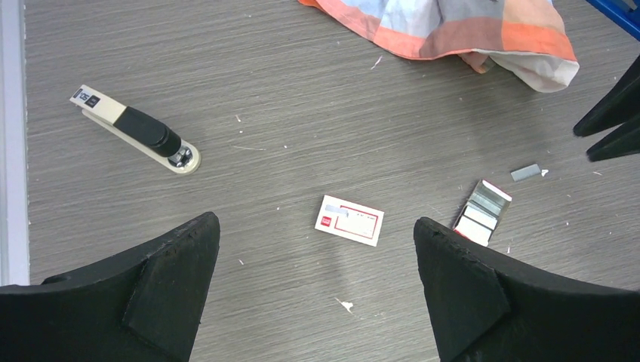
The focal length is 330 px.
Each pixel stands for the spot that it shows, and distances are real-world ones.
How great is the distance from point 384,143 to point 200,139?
216 millimetres

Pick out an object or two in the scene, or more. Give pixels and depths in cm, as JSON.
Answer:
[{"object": "checked cloth", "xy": [453, 26], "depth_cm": 34.4}, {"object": "beige-and-black stapler", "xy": [137, 136], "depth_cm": 30.8}, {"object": "white-and-red box", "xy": [349, 220], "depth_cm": 35.0}, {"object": "small red-edged tray", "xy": [483, 212], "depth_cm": 36.2}]

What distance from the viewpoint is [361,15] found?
414mm

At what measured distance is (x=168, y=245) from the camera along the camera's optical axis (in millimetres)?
101

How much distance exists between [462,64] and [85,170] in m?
0.470

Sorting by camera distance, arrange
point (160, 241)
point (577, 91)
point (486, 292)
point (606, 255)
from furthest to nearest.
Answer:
point (577, 91) > point (606, 255) > point (160, 241) > point (486, 292)

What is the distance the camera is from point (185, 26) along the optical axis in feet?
1.354

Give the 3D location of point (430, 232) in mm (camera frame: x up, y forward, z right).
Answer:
(-19, 124, 42)

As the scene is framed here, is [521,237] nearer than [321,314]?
No

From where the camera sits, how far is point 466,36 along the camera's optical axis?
0.339 metres

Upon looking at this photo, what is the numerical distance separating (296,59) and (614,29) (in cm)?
42.6

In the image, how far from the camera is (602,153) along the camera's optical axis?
0.235 m

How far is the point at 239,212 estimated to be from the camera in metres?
0.361

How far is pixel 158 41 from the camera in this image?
40.6 cm

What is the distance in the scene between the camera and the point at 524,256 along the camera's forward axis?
35.9 centimetres

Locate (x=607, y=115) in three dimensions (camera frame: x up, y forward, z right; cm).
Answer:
(5.0, 23.8, 21.2)

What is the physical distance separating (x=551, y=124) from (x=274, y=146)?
0.339m

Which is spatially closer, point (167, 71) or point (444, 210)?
point (444, 210)
